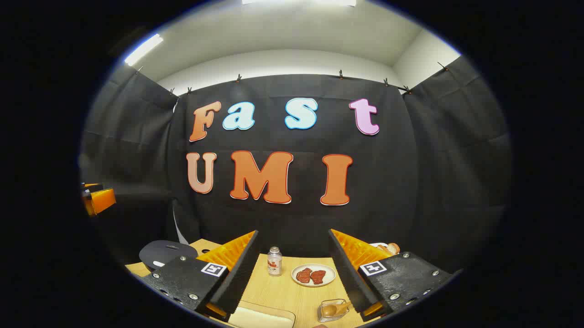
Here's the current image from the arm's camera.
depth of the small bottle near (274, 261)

The small bottle near (274, 261) sits about 459 millimetres away.

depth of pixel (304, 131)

Pixel (304, 131) sits about 776 millimetres away.

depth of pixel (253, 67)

Pixel (253, 67) sits about 884 millimetres away.

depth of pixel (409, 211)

Pixel (409, 211) sits about 660 millimetres away.

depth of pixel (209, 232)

Pixel (209, 232) sits about 795 millimetres away.

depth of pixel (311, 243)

Pixel (311, 243) sits about 717 millimetres away.

